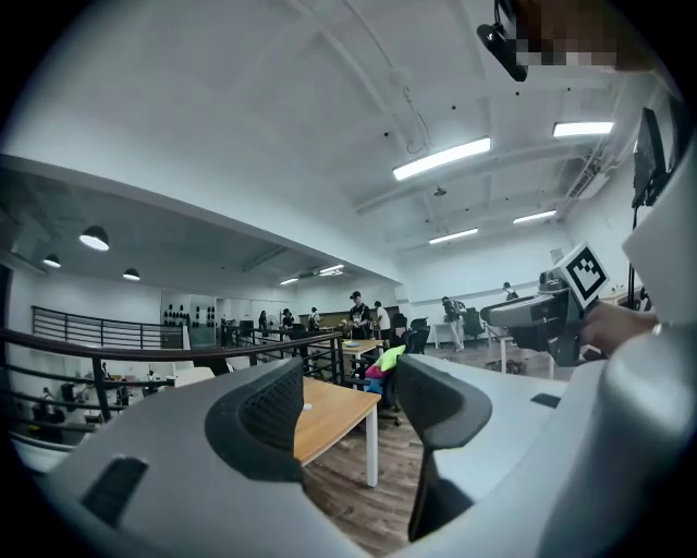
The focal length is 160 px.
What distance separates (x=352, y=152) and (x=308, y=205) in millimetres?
1124

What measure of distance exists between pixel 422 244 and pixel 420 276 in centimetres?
100.7

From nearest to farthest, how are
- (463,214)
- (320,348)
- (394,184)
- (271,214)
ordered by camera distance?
(271,214)
(320,348)
(394,184)
(463,214)

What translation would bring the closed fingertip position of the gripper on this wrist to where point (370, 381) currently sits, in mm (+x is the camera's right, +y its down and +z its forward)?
(177, 880, 1214)

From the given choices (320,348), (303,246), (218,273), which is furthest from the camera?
(218,273)

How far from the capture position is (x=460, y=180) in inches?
101.53

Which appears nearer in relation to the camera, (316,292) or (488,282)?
(488,282)

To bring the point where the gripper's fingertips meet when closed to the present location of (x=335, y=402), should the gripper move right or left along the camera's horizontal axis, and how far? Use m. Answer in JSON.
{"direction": "left", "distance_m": 0.086}

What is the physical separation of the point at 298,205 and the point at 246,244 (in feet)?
10.681

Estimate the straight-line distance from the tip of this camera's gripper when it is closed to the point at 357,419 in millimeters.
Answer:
800

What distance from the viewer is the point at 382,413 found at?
60.78 inches

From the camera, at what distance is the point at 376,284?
18.824 ft

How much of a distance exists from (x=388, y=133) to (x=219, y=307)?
705.7 centimetres

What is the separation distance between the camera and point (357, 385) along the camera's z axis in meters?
1.396

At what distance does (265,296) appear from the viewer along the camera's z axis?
5.764 metres

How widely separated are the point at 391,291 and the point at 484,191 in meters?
3.947

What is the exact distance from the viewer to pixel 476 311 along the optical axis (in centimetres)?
412.7

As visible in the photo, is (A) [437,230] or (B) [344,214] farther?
(A) [437,230]

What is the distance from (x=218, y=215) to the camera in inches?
46.19

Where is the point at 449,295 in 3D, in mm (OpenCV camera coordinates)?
(3047, 551, 4599)

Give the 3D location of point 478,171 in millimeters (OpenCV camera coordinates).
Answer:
(2226, -1848, 2117)

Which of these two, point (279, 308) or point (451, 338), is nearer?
point (451, 338)

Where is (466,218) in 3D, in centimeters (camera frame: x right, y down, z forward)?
(311.8, -159.7, 372.4)

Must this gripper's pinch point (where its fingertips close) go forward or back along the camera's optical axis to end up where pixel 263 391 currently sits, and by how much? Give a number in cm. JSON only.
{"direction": "back", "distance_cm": 4.2}

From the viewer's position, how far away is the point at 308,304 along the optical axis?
6.135 meters

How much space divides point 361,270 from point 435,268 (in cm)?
286.3

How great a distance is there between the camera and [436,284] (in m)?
4.807
